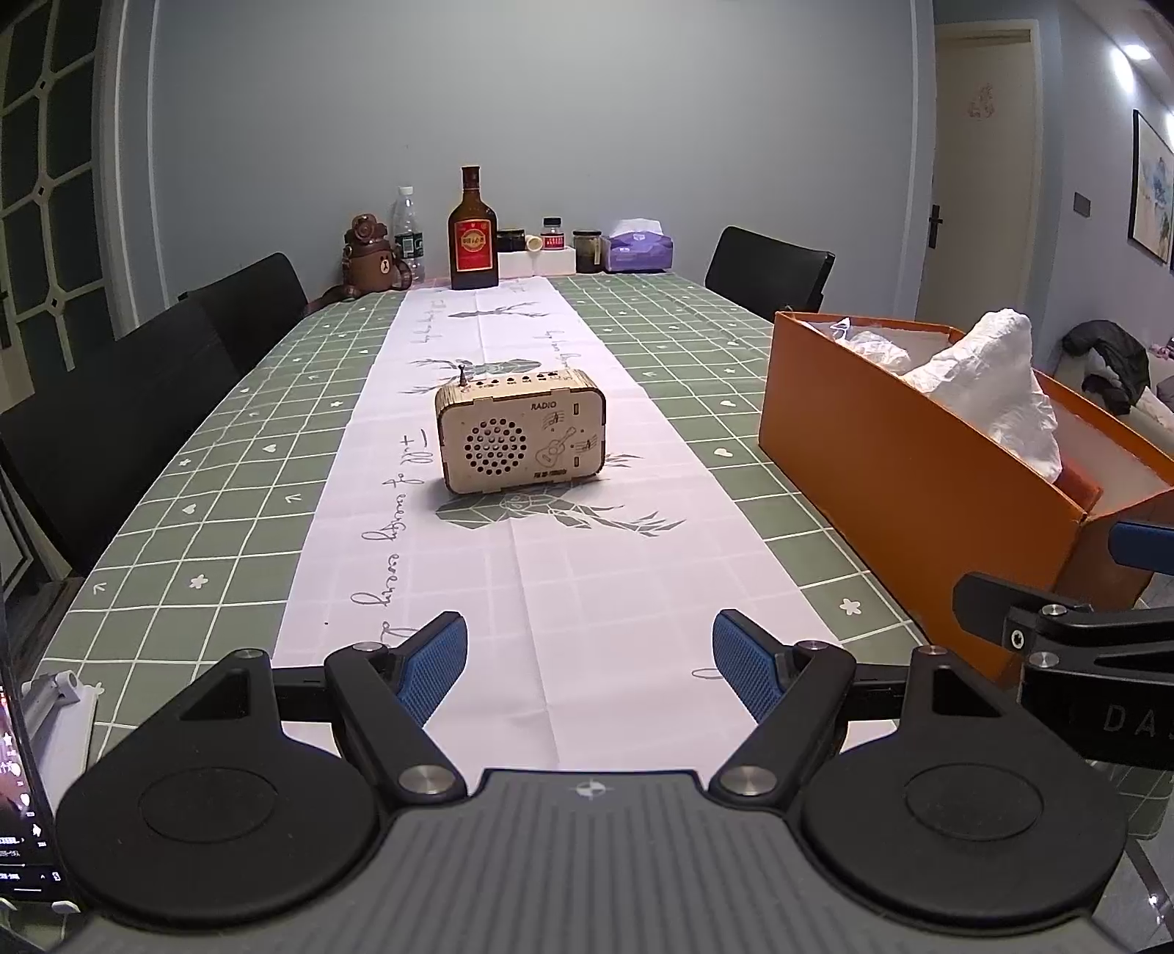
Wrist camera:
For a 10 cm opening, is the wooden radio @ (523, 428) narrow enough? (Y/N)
Y
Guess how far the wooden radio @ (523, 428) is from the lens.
36.3 cm
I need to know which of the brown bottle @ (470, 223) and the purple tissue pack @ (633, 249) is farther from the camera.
the purple tissue pack
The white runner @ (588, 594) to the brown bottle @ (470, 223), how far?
89.6 cm
